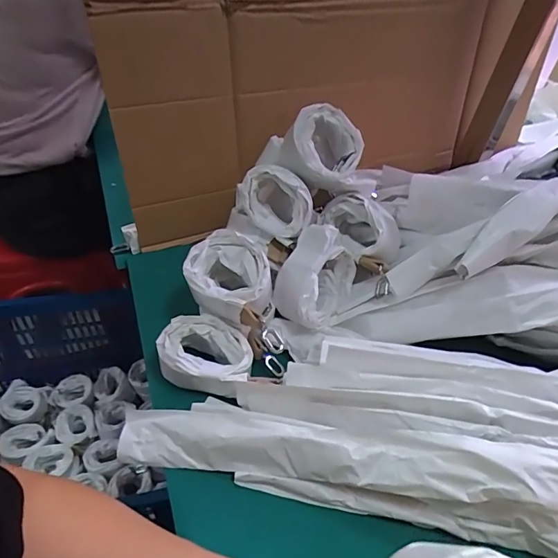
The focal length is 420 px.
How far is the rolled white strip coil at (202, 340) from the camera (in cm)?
47.7
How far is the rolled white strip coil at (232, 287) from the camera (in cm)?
49.8
